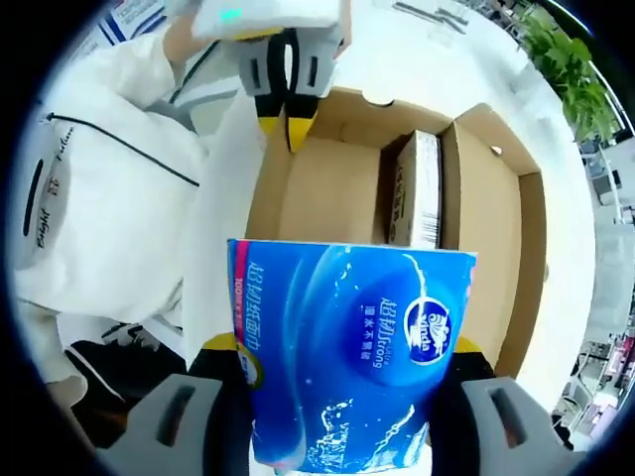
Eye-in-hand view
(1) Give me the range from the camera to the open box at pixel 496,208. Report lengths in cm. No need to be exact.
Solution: 16 cm.
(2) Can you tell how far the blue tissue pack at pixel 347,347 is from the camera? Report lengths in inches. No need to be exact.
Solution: 2 in.
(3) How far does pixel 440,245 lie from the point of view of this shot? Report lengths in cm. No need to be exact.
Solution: 16 cm.
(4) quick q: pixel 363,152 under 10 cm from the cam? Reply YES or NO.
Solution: NO.
